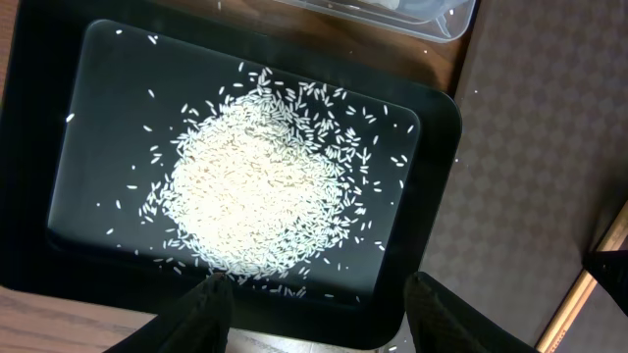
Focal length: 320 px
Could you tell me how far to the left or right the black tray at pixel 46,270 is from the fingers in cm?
Left 17.9 centimetres
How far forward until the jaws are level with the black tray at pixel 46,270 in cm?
9.0 centimetres
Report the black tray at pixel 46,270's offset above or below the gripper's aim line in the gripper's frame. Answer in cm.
Down 7.6 centimetres
